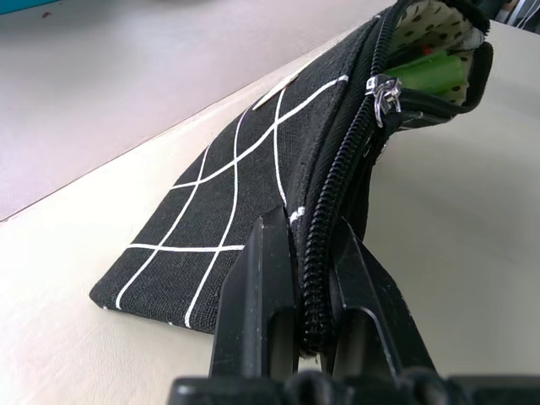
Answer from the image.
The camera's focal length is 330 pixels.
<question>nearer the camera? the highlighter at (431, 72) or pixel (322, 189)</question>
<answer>Pixel (322, 189).</answer>
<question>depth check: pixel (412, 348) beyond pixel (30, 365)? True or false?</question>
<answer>False.</answer>
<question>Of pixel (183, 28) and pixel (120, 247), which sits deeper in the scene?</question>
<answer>Pixel (183, 28).</answer>
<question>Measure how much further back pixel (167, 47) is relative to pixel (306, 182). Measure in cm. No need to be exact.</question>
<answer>Around 19 cm.</answer>
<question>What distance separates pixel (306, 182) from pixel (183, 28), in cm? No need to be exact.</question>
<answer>Around 27 cm.</answer>
